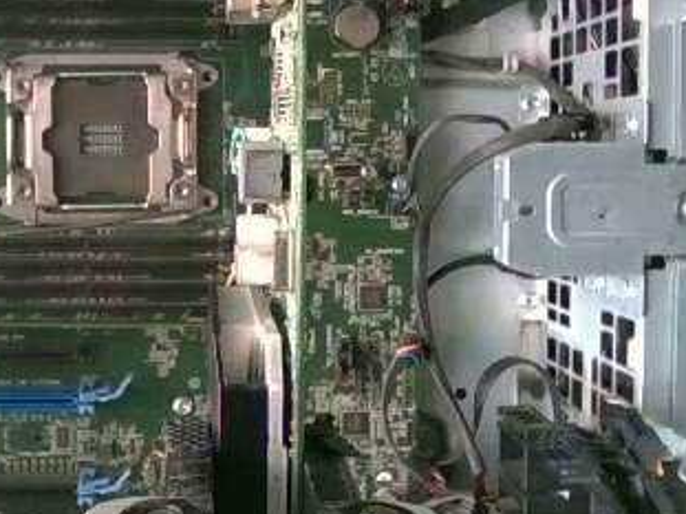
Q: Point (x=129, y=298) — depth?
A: 38.1 cm.
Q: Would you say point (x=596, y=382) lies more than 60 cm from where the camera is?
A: No.
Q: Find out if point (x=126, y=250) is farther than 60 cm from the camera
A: No.
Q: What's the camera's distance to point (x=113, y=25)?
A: 36.8 cm.
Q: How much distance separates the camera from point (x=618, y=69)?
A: 35.2 cm.
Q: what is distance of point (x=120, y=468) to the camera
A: 39.0 cm.
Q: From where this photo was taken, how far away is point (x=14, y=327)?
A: 37.3 cm.
